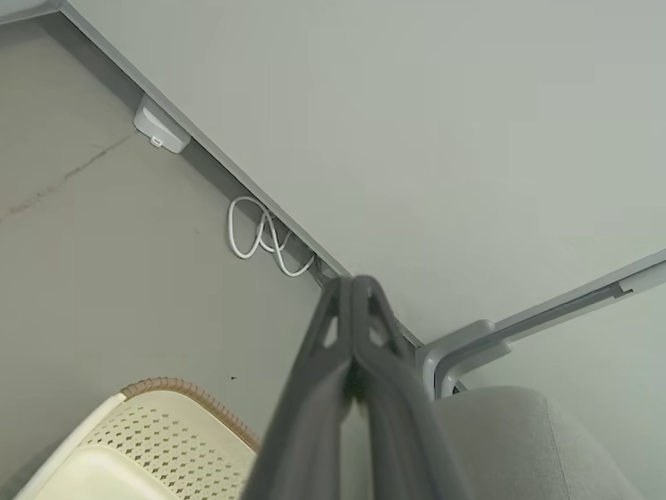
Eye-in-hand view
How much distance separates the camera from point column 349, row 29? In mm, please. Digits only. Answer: 619
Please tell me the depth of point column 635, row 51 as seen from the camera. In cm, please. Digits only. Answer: 56.6
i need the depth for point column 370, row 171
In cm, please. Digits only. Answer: 74.7
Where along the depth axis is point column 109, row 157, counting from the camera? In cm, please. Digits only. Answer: 68.9
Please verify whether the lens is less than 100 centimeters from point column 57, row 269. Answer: yes
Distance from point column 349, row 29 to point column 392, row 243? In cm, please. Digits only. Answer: 37.5
